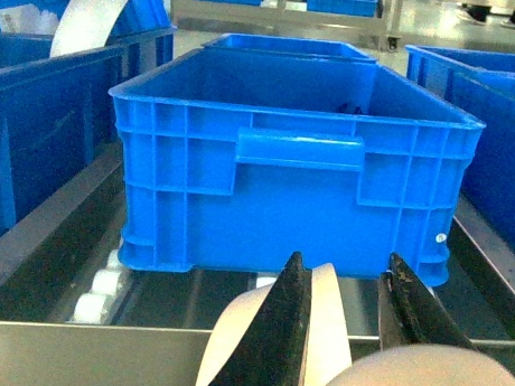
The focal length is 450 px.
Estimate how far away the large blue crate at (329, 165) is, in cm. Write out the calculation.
Real size ≈ 28.9 cm
Opposite edges: (124, 155), (462, 173)
Size in pixels = √((462 − 124)² + (173 − 155)²) = 338 px
Depth = focal length × real size / size in pixels = 450 × 28.9 / 338 = 38.5 cm
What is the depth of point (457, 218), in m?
0.53
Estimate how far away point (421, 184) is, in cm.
39.2
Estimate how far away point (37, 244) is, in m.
0.41
